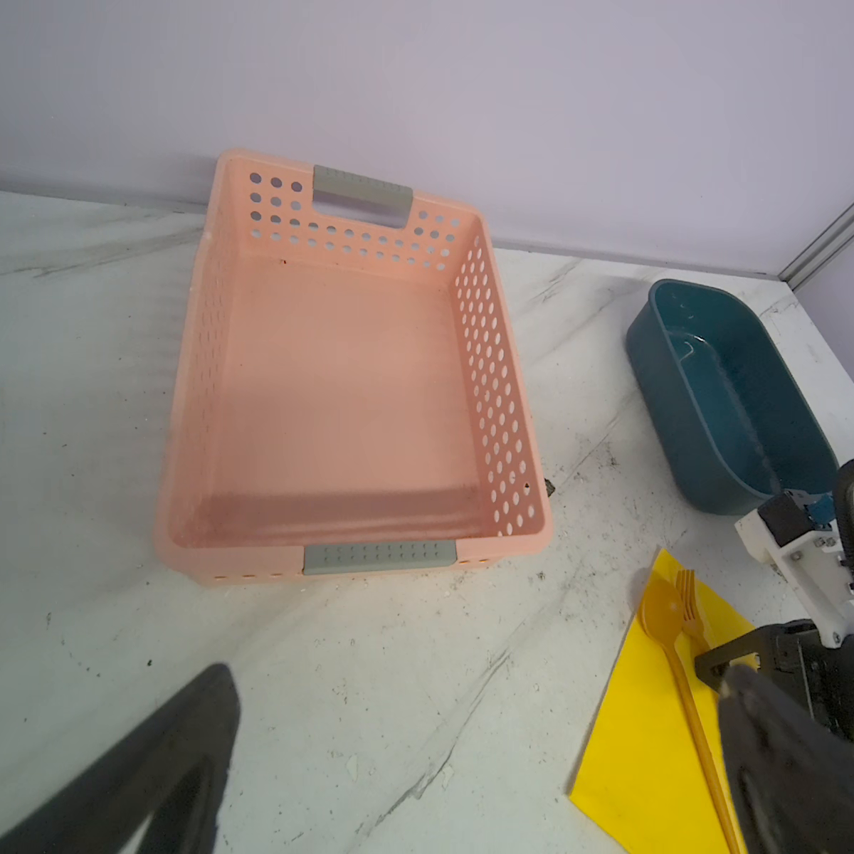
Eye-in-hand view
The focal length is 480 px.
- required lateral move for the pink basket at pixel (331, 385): left
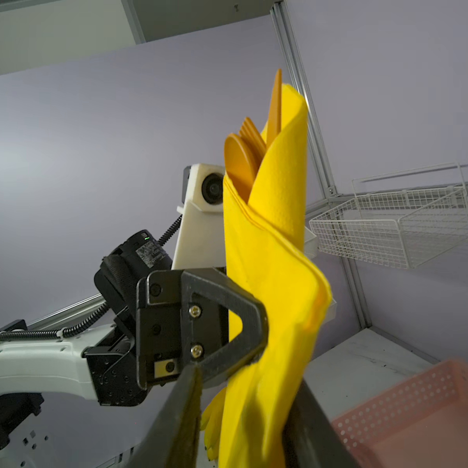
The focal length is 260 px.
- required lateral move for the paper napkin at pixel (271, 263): right
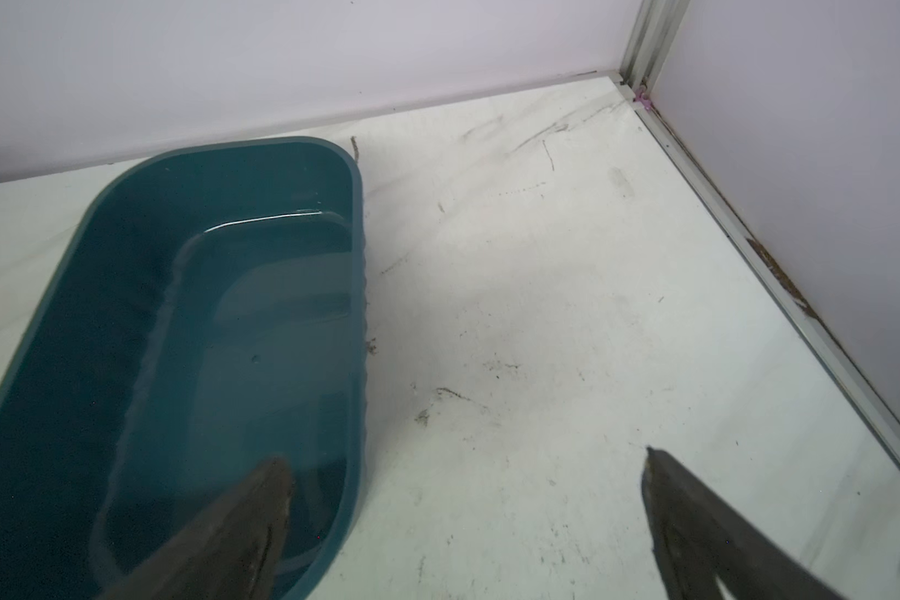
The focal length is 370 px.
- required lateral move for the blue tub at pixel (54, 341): left
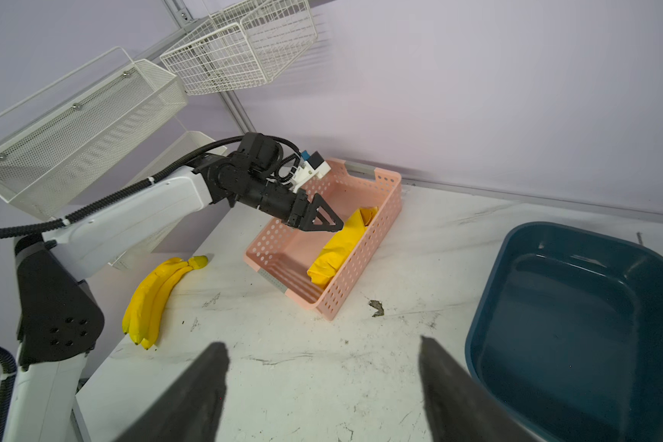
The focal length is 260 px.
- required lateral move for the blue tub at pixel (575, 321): right
